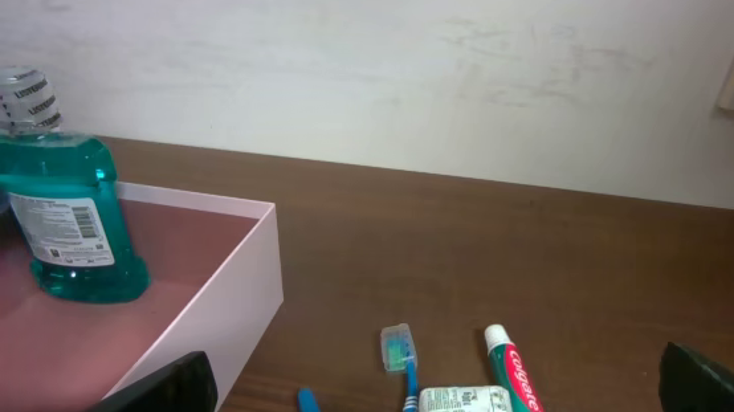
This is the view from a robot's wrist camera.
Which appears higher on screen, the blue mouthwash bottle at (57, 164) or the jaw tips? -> The blue mouthwash bottle at (57, 164).
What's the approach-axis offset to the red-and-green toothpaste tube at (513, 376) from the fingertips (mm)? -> About 146mm.
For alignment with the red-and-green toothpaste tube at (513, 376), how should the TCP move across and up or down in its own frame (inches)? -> Right: 2.4in / down: 5.8in.
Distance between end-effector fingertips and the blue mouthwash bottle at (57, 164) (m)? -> About 0.304m.
